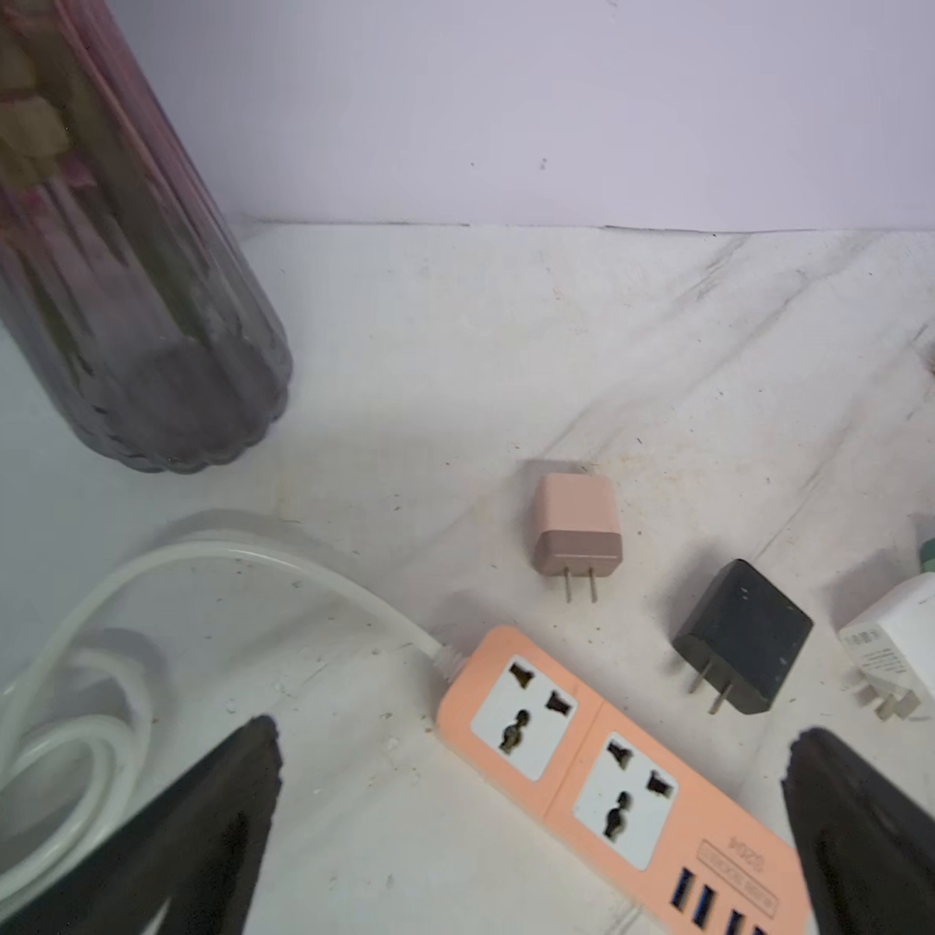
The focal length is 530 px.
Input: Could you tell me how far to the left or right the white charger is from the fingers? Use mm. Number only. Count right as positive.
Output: 190
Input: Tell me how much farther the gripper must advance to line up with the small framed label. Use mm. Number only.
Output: 55
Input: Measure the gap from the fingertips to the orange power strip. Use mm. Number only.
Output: 135
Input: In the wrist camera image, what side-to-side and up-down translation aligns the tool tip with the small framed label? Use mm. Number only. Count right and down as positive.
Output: [76, 139]
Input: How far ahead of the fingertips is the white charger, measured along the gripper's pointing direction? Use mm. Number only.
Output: 131
